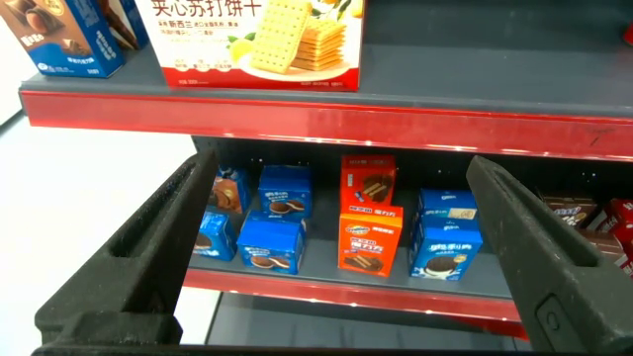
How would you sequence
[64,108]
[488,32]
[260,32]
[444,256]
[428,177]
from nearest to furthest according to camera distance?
[260,32], [64,108], [488,32], [444,256], [428,177]

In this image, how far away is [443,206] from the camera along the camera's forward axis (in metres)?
0.626

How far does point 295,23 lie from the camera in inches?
11.64

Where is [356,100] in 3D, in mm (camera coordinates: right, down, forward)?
(41, -85, 333)

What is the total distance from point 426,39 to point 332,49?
176 millimetres

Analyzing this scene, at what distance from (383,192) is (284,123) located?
1.171ft

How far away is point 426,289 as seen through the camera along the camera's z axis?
0.657m

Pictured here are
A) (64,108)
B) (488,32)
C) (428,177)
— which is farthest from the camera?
(428,177)

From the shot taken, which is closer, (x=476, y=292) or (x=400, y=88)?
(x=400, y=88)

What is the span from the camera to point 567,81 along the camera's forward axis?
34.8 cm

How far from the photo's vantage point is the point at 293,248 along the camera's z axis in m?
0.640

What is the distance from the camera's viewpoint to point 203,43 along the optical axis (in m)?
0.311

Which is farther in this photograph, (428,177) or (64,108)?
(428,177)

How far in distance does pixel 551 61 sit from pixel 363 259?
462mm

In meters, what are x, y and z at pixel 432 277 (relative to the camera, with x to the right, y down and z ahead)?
(0.244, 0.200, 0.680)

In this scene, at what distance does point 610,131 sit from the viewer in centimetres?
31.2

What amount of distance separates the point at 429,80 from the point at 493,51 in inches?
4.51

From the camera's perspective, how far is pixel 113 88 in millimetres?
352

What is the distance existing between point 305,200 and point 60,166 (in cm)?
72.3

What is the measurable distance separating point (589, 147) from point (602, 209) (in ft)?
1.489

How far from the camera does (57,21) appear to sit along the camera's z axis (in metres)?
0.324

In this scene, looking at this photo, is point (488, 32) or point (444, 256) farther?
point (444, 256)

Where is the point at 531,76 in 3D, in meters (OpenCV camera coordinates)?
(0.238, -0.118, 0.355)
